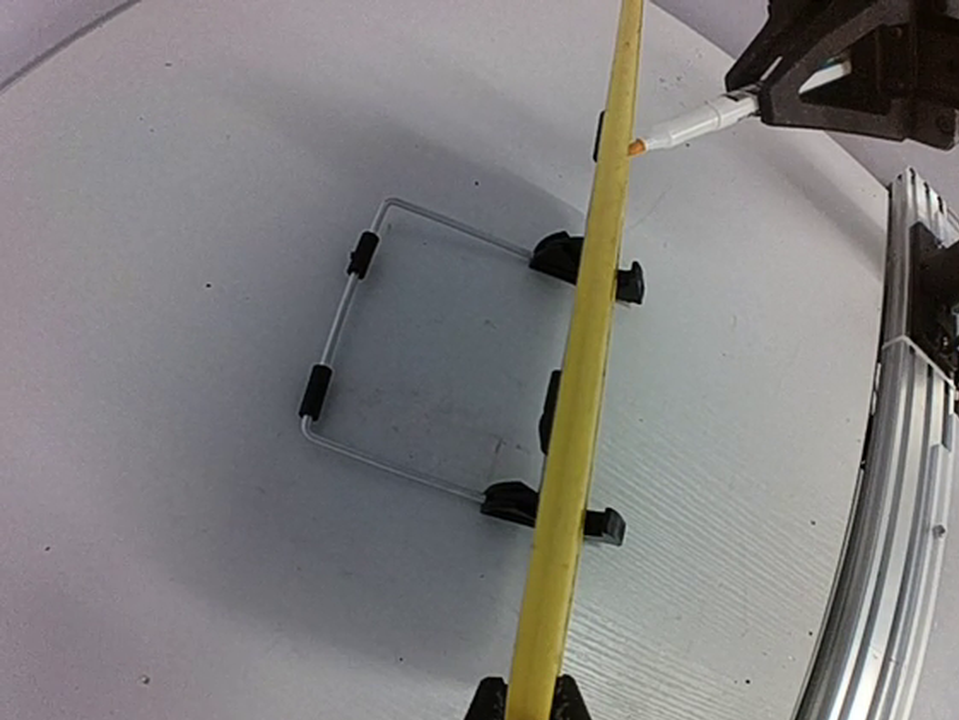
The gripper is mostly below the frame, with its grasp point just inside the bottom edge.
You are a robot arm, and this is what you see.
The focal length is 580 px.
Prompt: Seen from my wrist camera, is the yellow strip at column 568, row 474 above or below my line, and how far?
1: down 4.4 cm
2: up 4.4 cm
Response: 2

Prompt: How far apart sideways are the gripper tips and the yellow strip at column 568, row 474, and in what direction? (Unit: centimeters)
Response: right 0.5 cm

